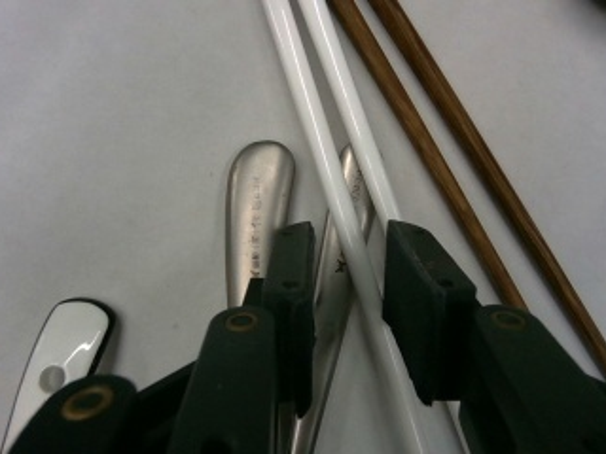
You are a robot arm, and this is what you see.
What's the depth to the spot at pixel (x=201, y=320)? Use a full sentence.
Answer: In camera coordinates, the spot at pixel (x=201, y=320) has a depth of 118 mm.
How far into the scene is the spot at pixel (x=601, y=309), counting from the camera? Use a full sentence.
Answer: The camera is separated from the spot at pixel (x=601, y=309) by 120 mm.
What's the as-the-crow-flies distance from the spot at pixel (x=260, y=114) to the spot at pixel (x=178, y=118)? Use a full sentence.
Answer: A straight line from the spot at pixel (x=260, y=114) to the spot at pixel (x=178, y=118) would be 24 mm long.
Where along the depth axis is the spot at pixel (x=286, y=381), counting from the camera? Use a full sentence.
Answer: The spot at pixel (x=286, y=381) lies at roughly 71 mm from the camera.
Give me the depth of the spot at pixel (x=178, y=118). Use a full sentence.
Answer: From where the picture was taken, the spot at pixel (x=178, y=118) is about 121 mm away.
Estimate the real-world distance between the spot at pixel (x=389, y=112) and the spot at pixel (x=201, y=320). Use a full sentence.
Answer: The estimated distance from the spot at pixel (x=201, y=320) to the spot at pixel (x=389, y=112) is 82 mm.
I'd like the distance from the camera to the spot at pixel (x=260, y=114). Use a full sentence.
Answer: Along the camera's viewing axis, the spot at pixel (x=260, y=114) is 121 mm out.
